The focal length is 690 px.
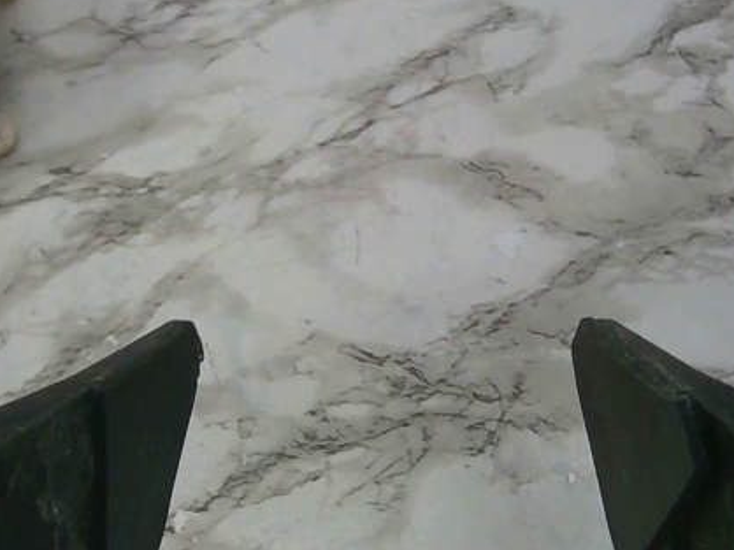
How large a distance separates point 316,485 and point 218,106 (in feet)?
0.67

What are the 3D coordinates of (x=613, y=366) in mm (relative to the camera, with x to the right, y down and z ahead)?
(43, 16, 118)

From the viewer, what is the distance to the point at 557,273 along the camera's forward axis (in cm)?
29.1

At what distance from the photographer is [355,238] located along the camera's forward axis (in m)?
0.32

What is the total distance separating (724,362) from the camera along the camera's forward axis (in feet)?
0.86

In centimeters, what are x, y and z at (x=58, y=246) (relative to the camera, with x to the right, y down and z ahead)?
(-15.4, -1.4, 35.7)

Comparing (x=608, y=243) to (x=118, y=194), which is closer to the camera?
(x=608, y=243)

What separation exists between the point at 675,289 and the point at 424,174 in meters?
0.12

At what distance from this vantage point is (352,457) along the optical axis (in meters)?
0.28

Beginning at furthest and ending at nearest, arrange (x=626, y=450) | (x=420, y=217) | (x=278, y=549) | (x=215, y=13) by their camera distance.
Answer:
(x=215, y=13)
(x=420, y=217)
(x=278, y=549)
(x=626, y=450)

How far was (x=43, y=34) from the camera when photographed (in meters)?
0.43

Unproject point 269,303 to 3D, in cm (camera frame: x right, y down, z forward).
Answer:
(-4.3, 1.2, 31.7)

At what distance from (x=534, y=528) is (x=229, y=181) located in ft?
0.70

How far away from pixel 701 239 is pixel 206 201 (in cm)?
23.1

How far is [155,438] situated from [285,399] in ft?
0.56

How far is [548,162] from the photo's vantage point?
12.33 inches

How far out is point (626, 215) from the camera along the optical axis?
11.58 inches

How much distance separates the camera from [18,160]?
388 mm

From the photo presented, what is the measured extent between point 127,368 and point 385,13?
305 millimetres

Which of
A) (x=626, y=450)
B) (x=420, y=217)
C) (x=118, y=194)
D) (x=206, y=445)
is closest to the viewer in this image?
(x=626, y=450)

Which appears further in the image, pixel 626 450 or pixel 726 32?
pixel 726 32

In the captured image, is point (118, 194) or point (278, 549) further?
point (118, 194)

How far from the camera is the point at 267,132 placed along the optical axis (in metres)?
0.36
